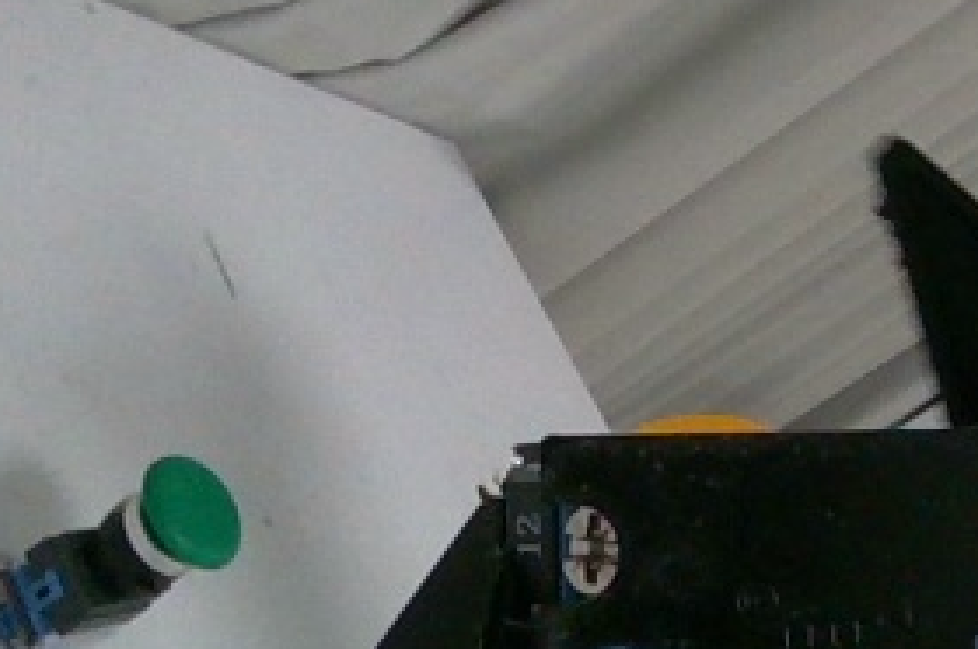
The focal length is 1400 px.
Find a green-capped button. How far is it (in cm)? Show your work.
Position in the image: (193, 521)
Edge pixels: (190, 458), (190, 563)
Size in the image = 563 - 458 = 105 px
Actual size ≈ 3.4 cm
Distance from the camera = focal length × actual size / size in the image = 1400 × 3.4 / 105 = 45.3 cm
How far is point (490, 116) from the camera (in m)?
0.988
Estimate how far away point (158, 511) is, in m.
0.415
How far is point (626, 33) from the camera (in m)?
0.958
